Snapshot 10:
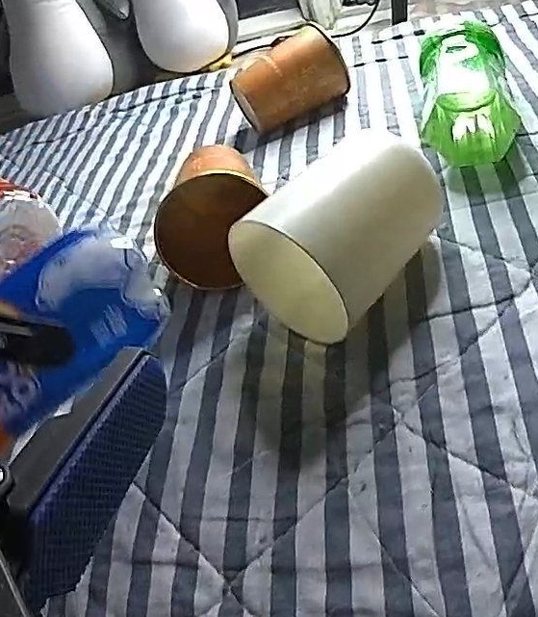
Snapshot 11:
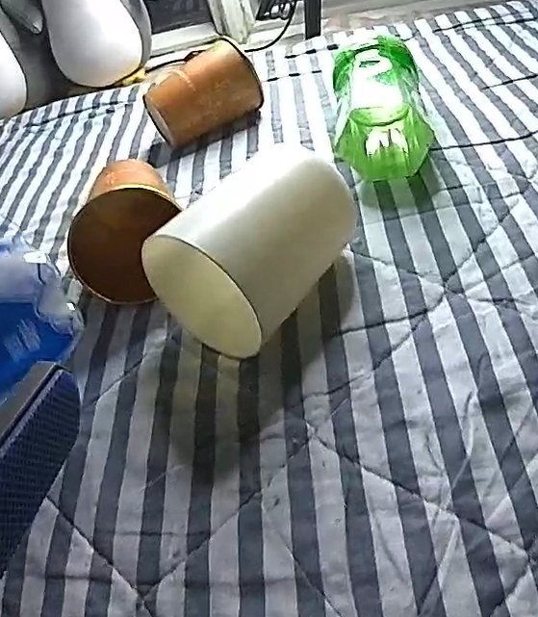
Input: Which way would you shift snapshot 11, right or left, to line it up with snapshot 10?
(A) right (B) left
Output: A
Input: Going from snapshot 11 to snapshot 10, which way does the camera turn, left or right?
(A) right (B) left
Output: B
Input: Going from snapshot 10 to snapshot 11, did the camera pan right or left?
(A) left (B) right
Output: B
